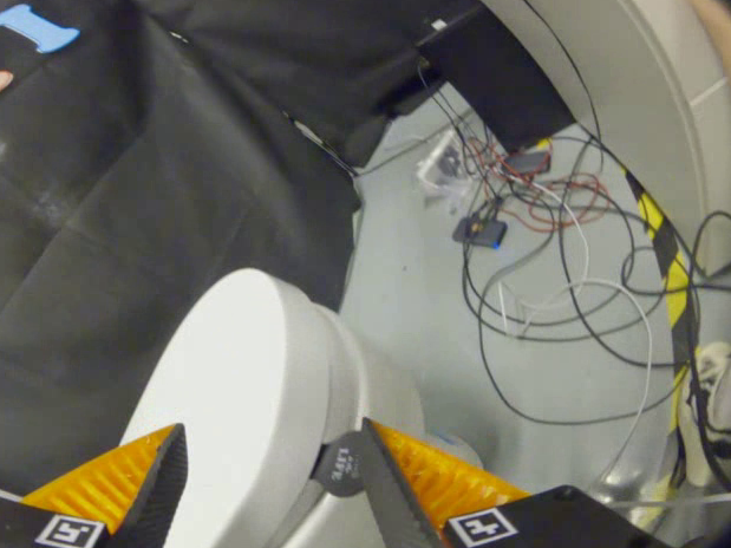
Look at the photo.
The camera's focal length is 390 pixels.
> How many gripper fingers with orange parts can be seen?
Two
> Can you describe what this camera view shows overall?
A gripper with orange and black fingers is close to a white, rounded object with a dark tag on its side. Black cloth covers the surface on the left, and a pale floor on the right is strewn with tangled cables and small electronic devices. Yellow and black striped tape runs along the floor near the right side.
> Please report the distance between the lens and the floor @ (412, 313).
Somewhere near 73.8 cm.
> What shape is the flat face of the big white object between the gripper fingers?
It is round, and looks like an oval from this angle.
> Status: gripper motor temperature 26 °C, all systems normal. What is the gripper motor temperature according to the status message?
The gripper motor temperature is 26 °C.
